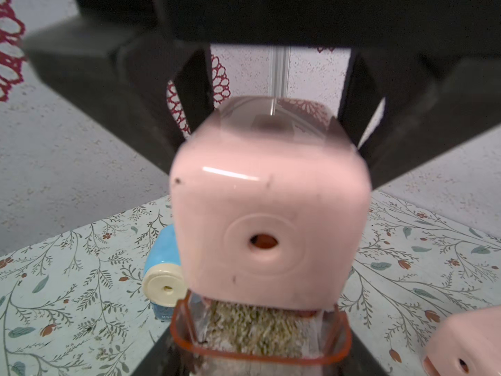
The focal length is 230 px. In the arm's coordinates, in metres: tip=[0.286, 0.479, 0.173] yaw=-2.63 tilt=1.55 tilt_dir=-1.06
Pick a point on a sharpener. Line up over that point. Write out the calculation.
Sharpener: pixel (271, 216)
Going straight down, the gripper lands at: (259, 330)
Offset right in the image ~ 0.005 m
Offset up in the image ~ -0.014 m, ignoring height (the point only appears above the landing spot because of the viewpoint)
Image right, in the arm's axes = (cos(yaw), sin(yaw)) = (cos(-2.63), sin(-2.63)) = (-0.872, -0.490)
Image up, in the arm's axes = (-sin(yaw), cos(yaw)) = (0.490, -0.872)
Move = offset right * image right + offset up * image up = 0.005 * (-0.872, -0.490) + (-0.014) * (0.490, -0.872) = (-0.011, 0.010) m
New position = tip + move = (0.286, 0.479) + (-0.011, 0.010) = (0.275, 0.489) m
Length of the move = sqrt((-0.011)**2 + 0.010**2) = 0.015 m
Lined up already (within 0.02 m)? 0.015 < 0.02, so yes
